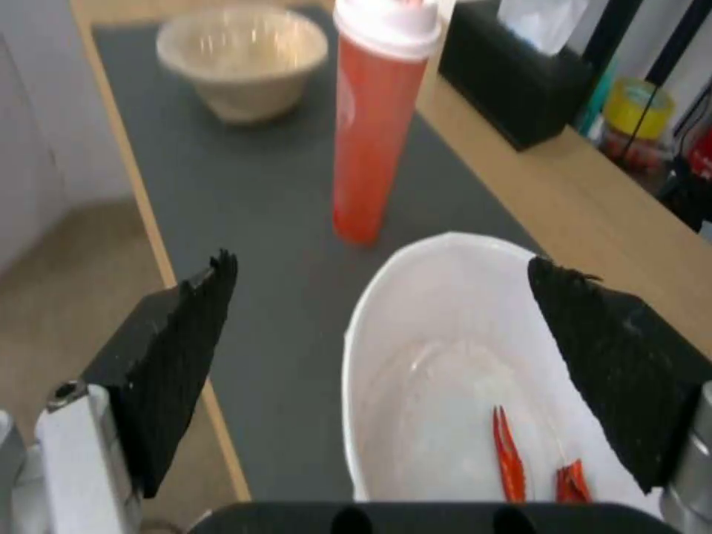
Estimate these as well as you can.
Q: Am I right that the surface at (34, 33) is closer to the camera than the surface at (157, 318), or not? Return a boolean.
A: false
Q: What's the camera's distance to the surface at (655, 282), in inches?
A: approximately 18.1 inches
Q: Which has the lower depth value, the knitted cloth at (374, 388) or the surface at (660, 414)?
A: knitted cloth not found
